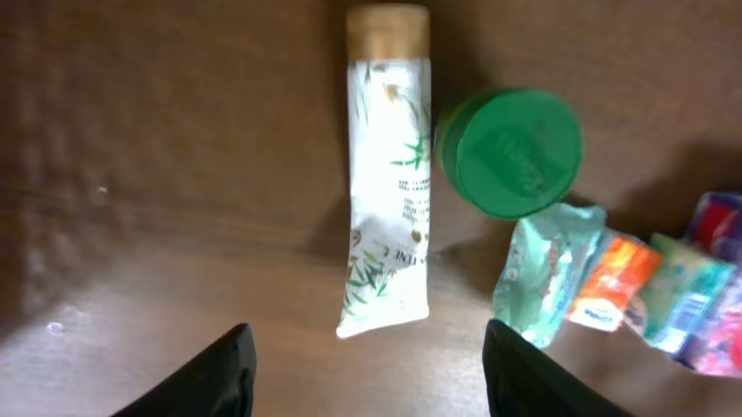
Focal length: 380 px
Input: sideways move needed to align with the lid @ (518, 155) (inches)? Format: JSON Count left as positive.
Output: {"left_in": -2.9}
Input: Quick sanity check: is the blue-green packet @ (670, 305) closer than 7 inches to the end effector tips? Format: JSON
Output: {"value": false}
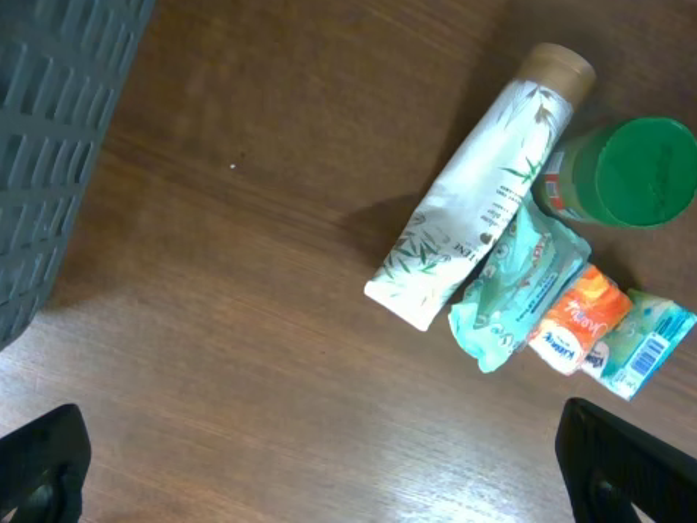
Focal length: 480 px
Input: sideways move needed to align with the lid @ (649, 170) (inches)? Format: JSON Positive means left.
Output: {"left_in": -7.6}
Input: Quick sanity check: is the blue-green packet @ (538, 258) closer than 20 inches to the end effector tips? Format: JSON
Output: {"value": true}
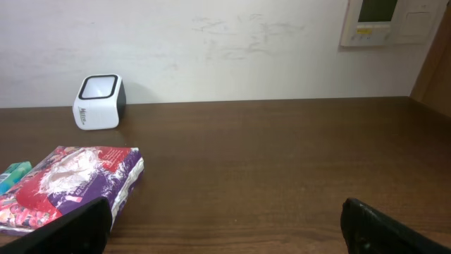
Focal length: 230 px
Input: sideways move needed to align with the blue-green packet @ (19, 168) (inches)? Format: JSON Count left as positive.
Output: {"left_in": 10.8}
